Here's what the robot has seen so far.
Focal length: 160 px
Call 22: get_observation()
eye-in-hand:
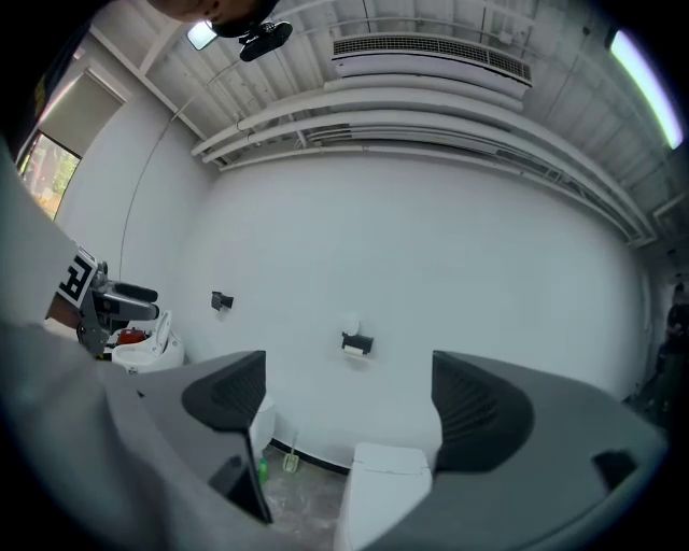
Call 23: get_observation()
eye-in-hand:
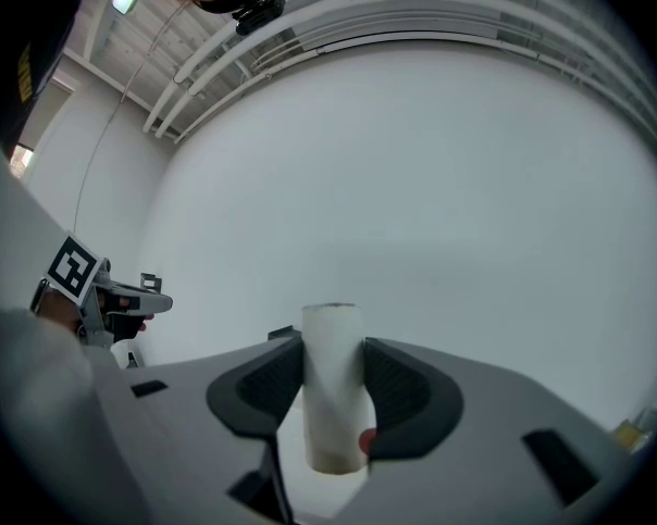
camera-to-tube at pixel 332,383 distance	94 mm
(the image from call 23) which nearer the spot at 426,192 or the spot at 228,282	the spot at 426,192
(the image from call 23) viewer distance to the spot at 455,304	249 mm
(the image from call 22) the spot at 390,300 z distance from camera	898 mm
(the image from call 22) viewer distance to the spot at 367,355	855 mm
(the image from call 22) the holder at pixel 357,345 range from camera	840 mm
